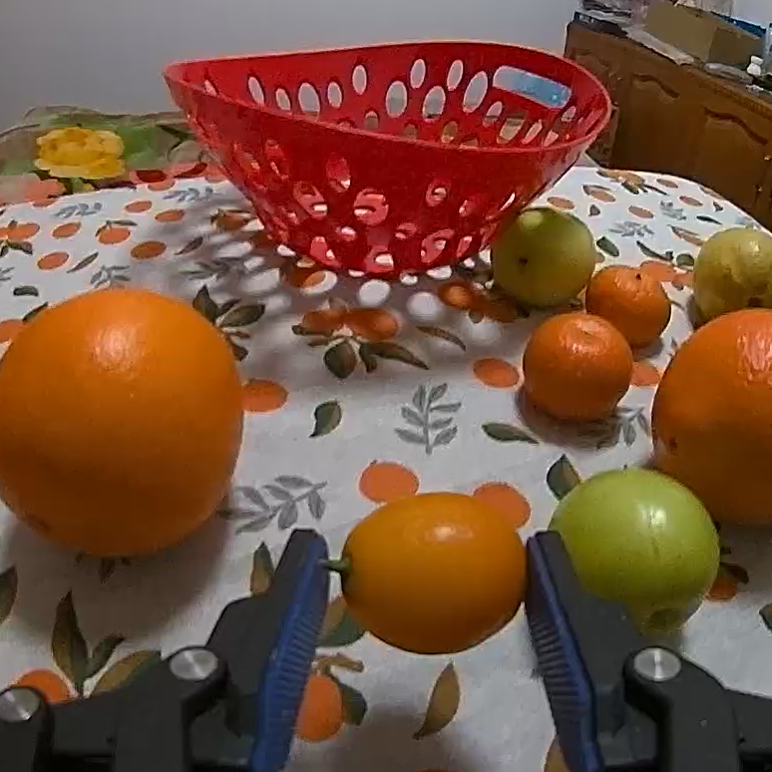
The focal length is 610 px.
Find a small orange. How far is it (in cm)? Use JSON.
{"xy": [576, 359], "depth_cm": 23.0}
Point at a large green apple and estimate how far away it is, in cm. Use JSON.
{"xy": [636, 535], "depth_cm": 14.8}
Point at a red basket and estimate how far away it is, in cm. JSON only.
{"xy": [382, 161], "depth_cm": 22.7}
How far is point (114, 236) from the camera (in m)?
0.330
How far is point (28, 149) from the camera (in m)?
0.995
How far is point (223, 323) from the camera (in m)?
0.275
